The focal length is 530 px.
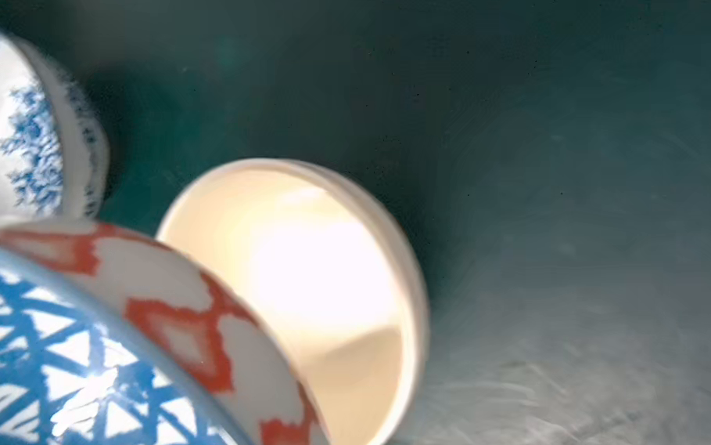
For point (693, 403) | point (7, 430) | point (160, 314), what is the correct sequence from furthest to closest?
point (693, 403) → point (7, 430) → point (160, 314)

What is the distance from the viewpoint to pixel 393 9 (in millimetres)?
228

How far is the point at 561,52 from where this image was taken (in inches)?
8.18

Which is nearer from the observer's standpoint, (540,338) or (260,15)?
(540,338)

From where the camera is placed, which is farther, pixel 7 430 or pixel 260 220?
pixel 260 220

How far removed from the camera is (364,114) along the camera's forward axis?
0.779 feet

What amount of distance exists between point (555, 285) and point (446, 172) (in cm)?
6.1

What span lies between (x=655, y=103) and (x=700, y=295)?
6.6cm

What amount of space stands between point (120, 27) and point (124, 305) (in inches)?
10.00

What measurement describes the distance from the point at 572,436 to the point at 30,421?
200mm

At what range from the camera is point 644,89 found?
0.200m

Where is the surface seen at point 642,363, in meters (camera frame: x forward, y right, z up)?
(0.209, 0.109, -0.051)

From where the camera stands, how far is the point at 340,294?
0.793 ft

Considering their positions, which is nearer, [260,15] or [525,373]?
[525,373]

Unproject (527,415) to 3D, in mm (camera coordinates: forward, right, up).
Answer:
(226, 72, -77)

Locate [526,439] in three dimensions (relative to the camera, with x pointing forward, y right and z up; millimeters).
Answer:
(228, 73, -88)

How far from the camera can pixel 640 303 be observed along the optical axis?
0.207 m

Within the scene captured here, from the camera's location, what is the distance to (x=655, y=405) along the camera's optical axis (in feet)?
0.683

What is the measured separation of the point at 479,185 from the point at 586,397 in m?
0.091

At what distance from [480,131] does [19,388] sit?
0.180 metres

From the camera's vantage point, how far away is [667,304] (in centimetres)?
20.4

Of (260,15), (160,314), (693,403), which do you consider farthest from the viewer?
(260,15)

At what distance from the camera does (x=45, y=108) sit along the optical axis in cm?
22.7
